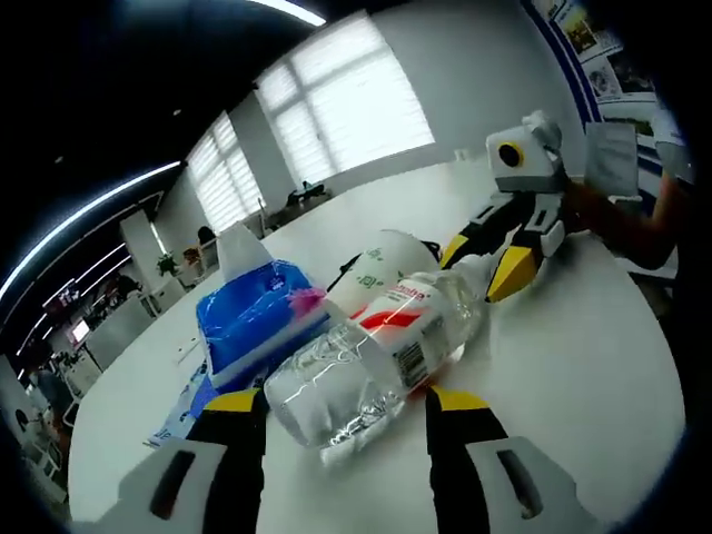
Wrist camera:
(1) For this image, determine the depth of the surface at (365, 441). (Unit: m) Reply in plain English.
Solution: Looking through the camera, the surface at (365, 441) is about 0.12 meters away.
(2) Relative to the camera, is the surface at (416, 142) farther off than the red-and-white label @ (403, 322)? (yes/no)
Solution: yes
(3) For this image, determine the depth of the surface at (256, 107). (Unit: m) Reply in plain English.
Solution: From where the picture was taken, the surface at (256, 107) is about 2.38 meters away.
